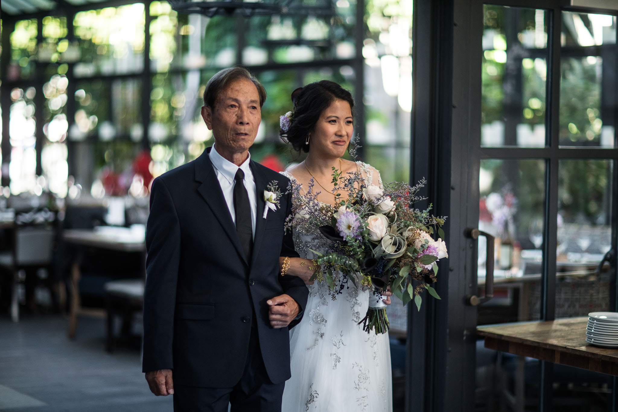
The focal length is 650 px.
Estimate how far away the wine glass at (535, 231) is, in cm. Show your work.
Opposite edges: (536, 218), (536, 248)
Physical size ~ 33.2 cm
Size in pixels = 248 - 218 = 30 px
Distance = focal length * physical size / size in pixels = 650 * 33.2 / 30 = 719.3 cm
